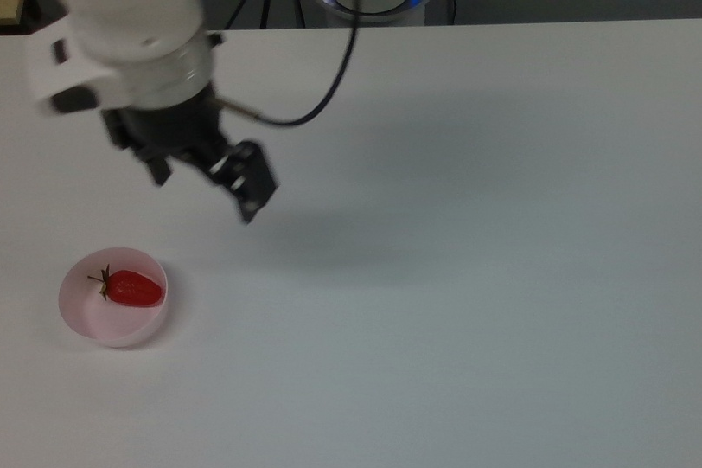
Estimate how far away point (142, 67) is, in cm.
50.9
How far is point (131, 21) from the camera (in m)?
0.480
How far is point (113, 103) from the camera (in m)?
0.536
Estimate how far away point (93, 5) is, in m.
0.462
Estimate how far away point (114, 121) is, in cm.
64.2
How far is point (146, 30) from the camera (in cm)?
49.0
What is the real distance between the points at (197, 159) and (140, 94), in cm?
10.3
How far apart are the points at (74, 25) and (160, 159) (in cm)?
21.3
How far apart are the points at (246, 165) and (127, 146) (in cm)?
14.0
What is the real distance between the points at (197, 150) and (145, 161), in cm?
9.2
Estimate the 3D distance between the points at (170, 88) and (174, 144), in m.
0.064
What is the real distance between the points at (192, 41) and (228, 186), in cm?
15.2
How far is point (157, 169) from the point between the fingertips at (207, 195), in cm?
4.9
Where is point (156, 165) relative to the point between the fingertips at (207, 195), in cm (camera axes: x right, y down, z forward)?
-4.0, -2.5, -1.8
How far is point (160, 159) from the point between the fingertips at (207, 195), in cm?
5.1
